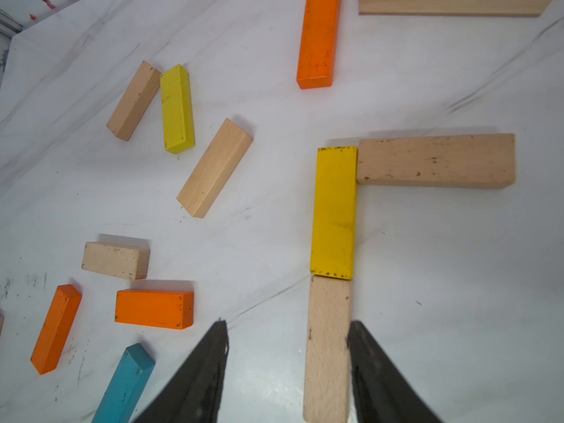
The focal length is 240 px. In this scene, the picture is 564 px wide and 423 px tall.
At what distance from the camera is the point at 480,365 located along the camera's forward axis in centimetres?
14.2

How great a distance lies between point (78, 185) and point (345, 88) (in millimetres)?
356

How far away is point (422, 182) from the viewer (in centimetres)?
15.5

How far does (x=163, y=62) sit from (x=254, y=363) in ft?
1.061

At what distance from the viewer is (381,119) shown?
0.179 meters

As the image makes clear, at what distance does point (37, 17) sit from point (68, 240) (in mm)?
496

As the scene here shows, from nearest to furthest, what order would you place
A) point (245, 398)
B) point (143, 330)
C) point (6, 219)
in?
point (245, 398) < point (143, 330) < point (6, 219)

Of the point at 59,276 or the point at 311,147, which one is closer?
the point at 311,147

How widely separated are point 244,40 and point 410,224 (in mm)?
230

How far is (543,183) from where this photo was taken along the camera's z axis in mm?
139

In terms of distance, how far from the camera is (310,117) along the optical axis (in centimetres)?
20.3

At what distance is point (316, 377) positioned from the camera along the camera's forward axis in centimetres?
16.3

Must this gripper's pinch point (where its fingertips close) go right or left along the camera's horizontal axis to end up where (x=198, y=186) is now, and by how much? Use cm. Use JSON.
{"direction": "left", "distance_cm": 8.0}

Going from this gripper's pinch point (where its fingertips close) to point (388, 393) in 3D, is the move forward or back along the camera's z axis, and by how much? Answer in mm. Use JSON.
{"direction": "back", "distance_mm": 32}

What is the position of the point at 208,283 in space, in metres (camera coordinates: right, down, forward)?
(-0.068, 0.061, 0.222)

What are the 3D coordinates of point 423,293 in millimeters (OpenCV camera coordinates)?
(93, 50, 156)

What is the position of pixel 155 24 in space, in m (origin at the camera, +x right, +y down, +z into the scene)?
(-0.164, -0.227, 0.301)

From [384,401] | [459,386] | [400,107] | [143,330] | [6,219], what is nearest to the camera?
[384,401]

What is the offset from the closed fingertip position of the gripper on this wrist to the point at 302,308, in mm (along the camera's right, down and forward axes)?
(14, 23, 90)

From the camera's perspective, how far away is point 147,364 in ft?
0.749

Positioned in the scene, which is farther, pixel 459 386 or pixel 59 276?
pixel 59 276

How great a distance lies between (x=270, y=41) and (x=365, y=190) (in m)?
0.168

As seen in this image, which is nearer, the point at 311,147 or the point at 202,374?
the point at 202,374

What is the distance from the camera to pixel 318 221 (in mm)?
174

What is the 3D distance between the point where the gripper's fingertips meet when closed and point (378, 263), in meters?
0.099

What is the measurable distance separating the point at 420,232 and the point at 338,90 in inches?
4.86

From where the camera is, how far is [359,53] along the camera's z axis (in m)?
0.192
